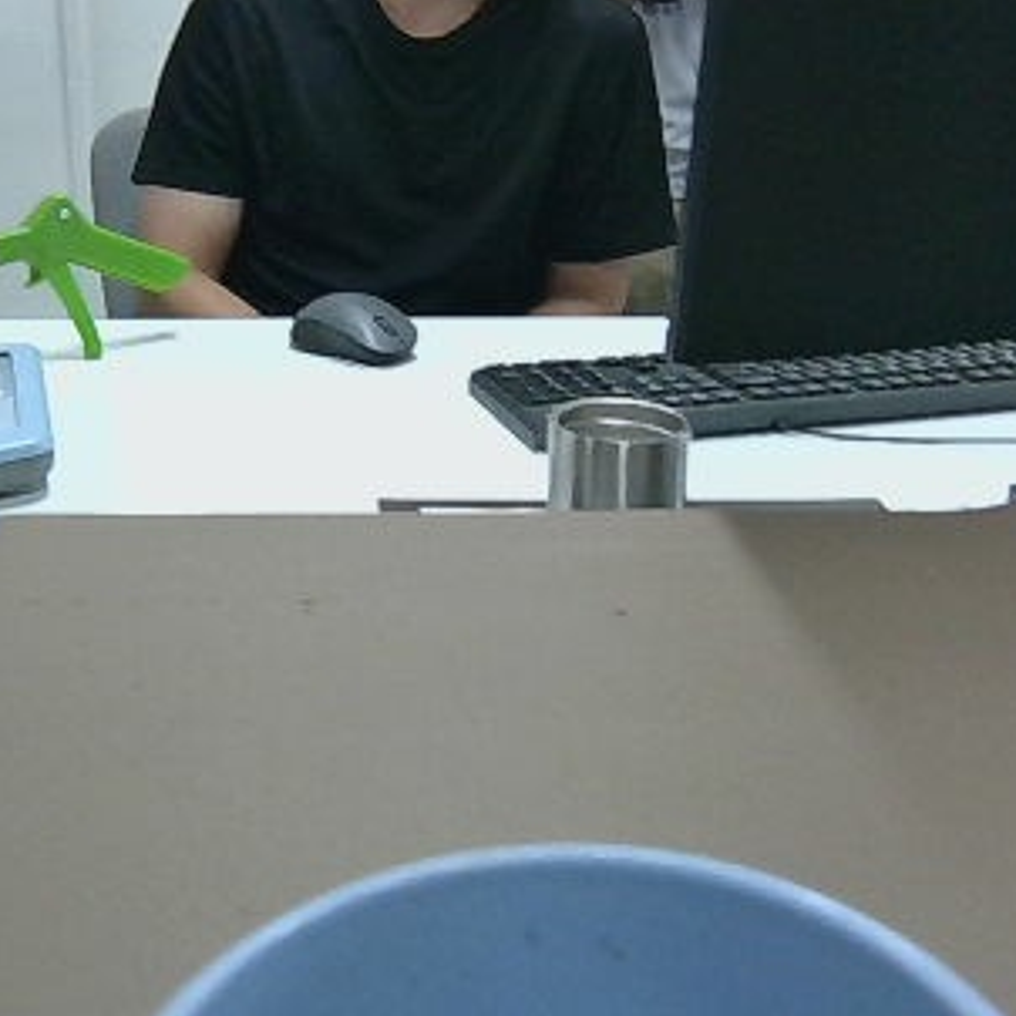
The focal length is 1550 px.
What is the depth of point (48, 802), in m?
0.398
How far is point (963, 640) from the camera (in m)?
0.491
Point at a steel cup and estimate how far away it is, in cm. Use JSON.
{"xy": [624, 452], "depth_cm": 61.9}
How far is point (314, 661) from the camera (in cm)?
47.5
